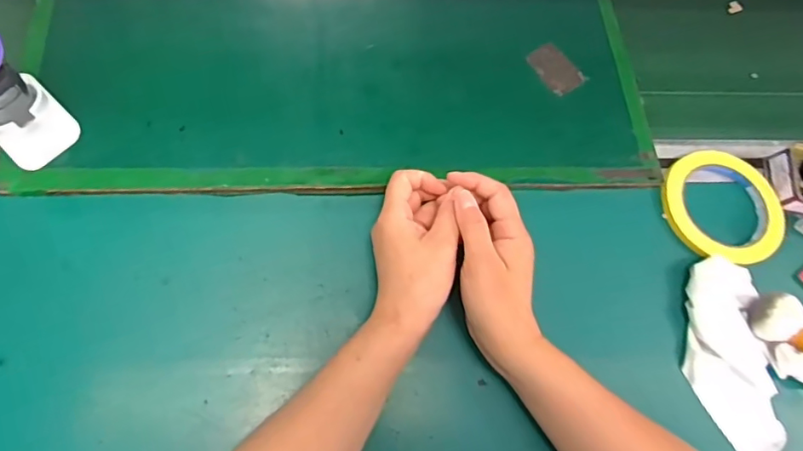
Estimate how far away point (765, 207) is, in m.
0.47
